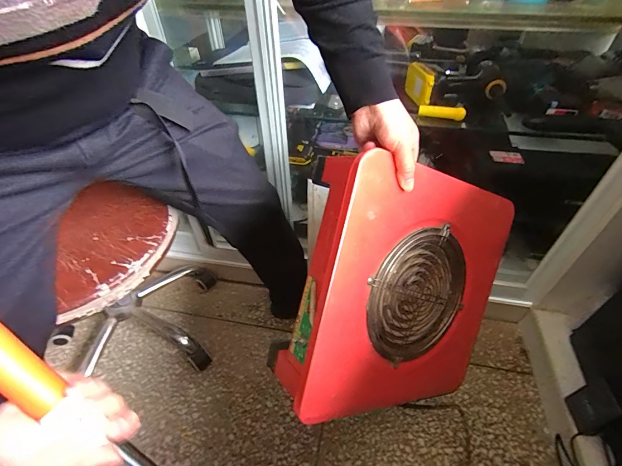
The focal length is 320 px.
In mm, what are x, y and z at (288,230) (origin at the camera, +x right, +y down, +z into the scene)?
(-52, -7, 734)

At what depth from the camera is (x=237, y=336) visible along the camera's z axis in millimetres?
934

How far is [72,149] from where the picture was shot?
40.2 centimetres

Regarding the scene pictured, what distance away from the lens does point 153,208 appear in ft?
2.181

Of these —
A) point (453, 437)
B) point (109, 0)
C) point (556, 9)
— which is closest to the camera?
point (109, 0)

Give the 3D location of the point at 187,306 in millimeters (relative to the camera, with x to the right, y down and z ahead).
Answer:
(-390, 232, 1016)

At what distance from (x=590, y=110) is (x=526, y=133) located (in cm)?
17.5

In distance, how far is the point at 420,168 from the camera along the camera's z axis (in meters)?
0.435

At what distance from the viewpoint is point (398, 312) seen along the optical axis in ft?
1.629

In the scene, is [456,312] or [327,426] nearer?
[456,312]

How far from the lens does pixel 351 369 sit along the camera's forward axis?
0.458m

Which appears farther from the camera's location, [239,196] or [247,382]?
[247,382]

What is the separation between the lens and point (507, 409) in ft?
2.608

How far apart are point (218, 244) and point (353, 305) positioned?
65.8 centimetres

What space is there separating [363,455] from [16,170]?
2.688ft

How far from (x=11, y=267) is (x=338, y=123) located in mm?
845

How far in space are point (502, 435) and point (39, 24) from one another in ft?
3.414

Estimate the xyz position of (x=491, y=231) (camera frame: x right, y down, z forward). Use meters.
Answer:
(0.323, -0.003, 0.559)

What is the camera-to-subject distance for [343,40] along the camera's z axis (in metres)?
0.363

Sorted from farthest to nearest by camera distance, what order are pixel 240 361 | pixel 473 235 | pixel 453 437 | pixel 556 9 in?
pixel 240 361
pixel 453 437
pixel 556 9
pixel 473 235

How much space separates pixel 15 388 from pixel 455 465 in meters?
0.821

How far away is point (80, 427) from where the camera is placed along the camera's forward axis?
27.8cm

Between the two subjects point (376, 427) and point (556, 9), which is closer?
point (556, 9)
